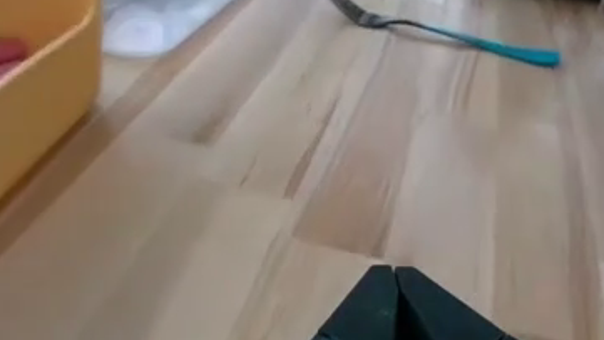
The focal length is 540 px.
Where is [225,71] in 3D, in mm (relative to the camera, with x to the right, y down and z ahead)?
(-43, -56, 319)

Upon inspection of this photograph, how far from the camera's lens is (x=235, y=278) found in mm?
201

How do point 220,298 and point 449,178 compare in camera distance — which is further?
point 449,178

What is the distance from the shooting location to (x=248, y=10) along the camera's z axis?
1.269 feet

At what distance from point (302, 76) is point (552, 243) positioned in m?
0.17

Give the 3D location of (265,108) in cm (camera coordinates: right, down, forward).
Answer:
(-1.9, -3.2, 29.2)

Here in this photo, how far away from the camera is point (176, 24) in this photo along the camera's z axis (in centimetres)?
33.0

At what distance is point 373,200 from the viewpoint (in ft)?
0.79

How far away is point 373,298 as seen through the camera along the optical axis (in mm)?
85

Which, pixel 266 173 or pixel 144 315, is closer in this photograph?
pixel 144 315

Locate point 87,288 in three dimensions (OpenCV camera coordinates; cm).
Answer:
(-7.4, 4.2, 19.3)

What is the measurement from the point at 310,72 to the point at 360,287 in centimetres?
24.6

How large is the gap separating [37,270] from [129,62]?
0.507 feet

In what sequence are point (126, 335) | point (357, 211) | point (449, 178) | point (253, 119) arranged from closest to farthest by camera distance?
point (126, 335)
point (357, 211)
point (449, 178)
point (253, 119)

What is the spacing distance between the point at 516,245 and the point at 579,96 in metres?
0.15

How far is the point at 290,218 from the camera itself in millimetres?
228

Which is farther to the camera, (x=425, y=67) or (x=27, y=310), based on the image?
(x=425, y=67)

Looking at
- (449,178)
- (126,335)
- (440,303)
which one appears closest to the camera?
(440,303)

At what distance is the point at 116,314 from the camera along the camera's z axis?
18.6cm

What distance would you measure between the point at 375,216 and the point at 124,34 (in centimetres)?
17.8

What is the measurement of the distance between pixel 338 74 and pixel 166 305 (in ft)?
0.61

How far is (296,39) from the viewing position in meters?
0.36

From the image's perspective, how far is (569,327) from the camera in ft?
0.62
